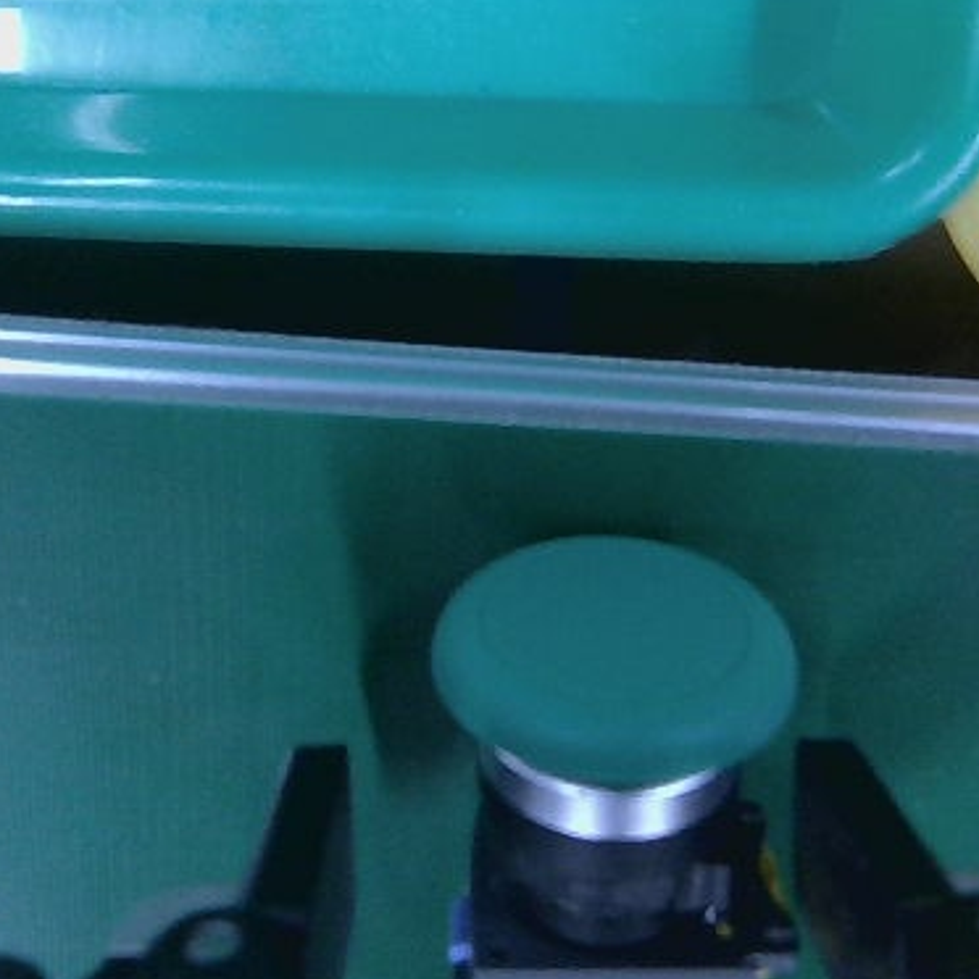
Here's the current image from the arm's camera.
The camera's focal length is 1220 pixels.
- distance camera to the green cap: 137 mm.
- the green cap grasp width: 41 mm.
